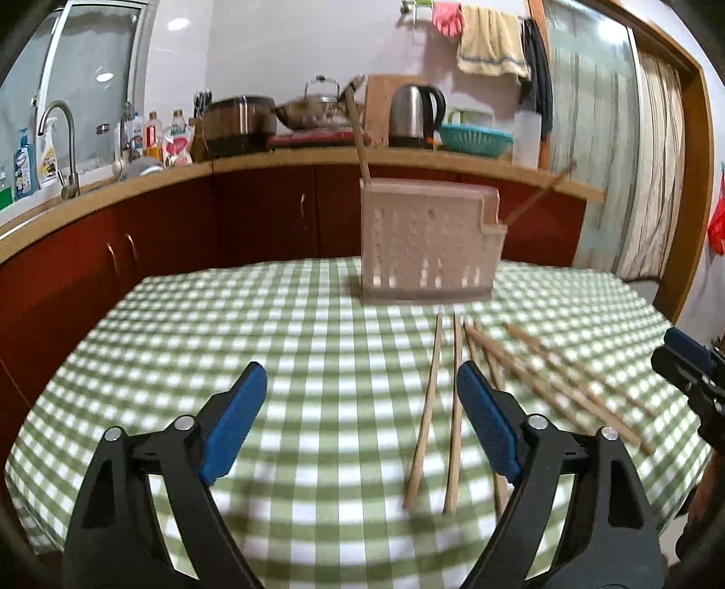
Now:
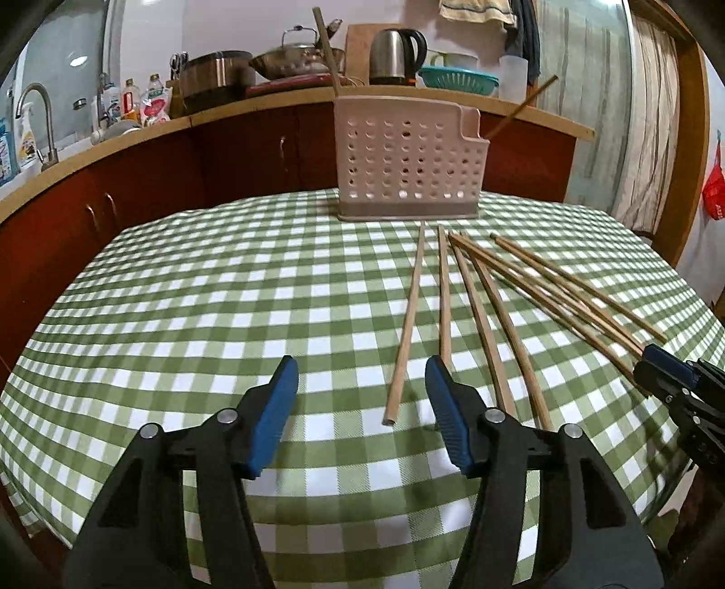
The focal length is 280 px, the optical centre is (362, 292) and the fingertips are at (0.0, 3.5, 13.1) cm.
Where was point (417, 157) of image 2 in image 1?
[438, 247]
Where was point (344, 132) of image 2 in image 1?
[371, 220]
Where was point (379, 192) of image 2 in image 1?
[401, 279]
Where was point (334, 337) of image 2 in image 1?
[360, 432]
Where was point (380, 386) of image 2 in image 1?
[400, 477]
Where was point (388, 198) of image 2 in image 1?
[409, 285]
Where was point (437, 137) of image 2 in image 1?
[459, 226]
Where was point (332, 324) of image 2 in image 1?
[359, 419]
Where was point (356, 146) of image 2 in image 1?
[382, 234]
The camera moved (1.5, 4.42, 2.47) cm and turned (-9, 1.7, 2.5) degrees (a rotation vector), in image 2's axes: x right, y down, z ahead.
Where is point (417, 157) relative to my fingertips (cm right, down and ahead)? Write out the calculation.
Same point in image 1: (438, 247)
Lens distortion: too large to triangulate
Estimated depth ~ 27.7 cm
Right of the camera ~ 6.0 cm
Down from the camera ~ -14.7 cm
Offset = (right, down, depth) - fingertips = (6.0, -14.7, 27.7) - (0.0, 3.5, 13.1) = (6.0, -18.2, 14.6) cm
Would the fingertips close on that exact spot? no
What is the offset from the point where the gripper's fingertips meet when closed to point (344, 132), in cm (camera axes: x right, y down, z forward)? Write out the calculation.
Same point in image 1: (371, 220)
Lens distortion: too large to triangulate
Estimated depth ~ 25.8 cm
Right of the camera ~ -1.9 cm
Down from the camera ~ -16.8 cm
Offset = (right, down, depth) - fingertips = (-1.9, -16.8, 25.8) - (0.0, 3.5, 13.1) = (-1.9, -20.3, 12.7) cm
Would the fingertips close on that exact spot? no
